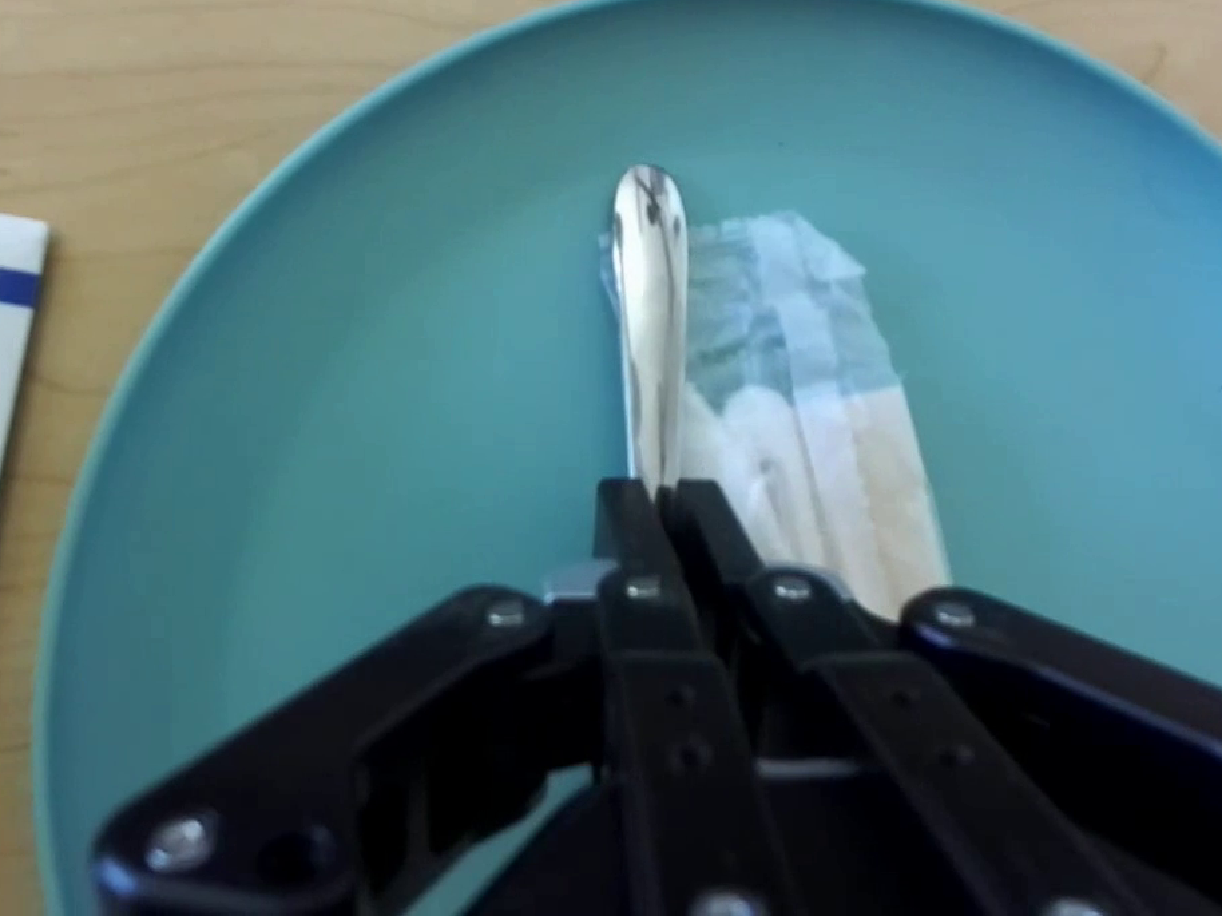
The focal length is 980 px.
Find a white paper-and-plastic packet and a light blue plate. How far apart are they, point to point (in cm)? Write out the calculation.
White paper-and-plastic packet: pixel (796, 412), depth ≈ 18.0 cm
Light blue plate: pixel (356, 449), depth ≈ 17.9 cm
Gap across the image ≈ 8.1 cm
Depth gap = 18.0 − 17.9 = 0.1 cm
Distance = √(gap across the image² + depth gap²) = √(8.1² + 0.1²) = 8.1 cm
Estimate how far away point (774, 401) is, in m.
0.181
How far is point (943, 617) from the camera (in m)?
0.120
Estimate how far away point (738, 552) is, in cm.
14.1
